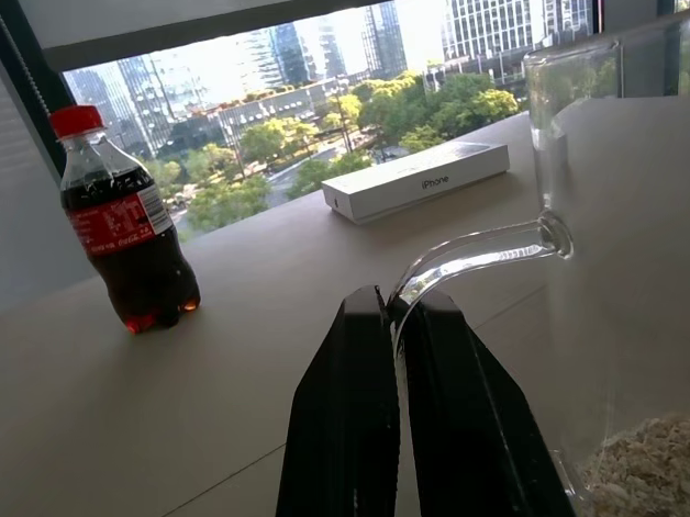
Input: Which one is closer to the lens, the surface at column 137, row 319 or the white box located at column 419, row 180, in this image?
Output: The surface at column 137, row 319.
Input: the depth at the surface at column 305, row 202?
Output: About 546 millimeters.
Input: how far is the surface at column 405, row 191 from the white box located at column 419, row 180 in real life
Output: About 18 millimeters.
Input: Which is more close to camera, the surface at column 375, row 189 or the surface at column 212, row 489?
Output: The surface at column 212, row 489.
